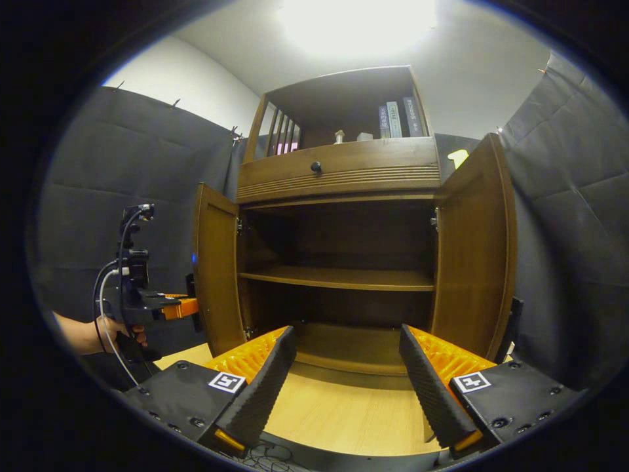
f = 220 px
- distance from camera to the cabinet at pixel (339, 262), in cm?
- The cabinet at pixel (339, 262) has a depth from the camera of 91.1 cm.
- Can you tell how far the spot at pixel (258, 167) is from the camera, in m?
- The depth of the spot at pixel (258, 167) is 0.581 m.
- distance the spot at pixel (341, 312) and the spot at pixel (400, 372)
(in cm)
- Measured point to point, the spot at pixel (341, 312) and the spot at pixel (400, 372) are 47.7 cm apart.
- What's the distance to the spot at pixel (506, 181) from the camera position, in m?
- The range from the camera to the spot at pixel (506, 181) is 0.114 m.
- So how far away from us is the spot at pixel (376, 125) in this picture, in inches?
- The range from the camera to the spot at pixel (376, 125) is 32.7 in.
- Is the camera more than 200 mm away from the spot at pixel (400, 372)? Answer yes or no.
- yes
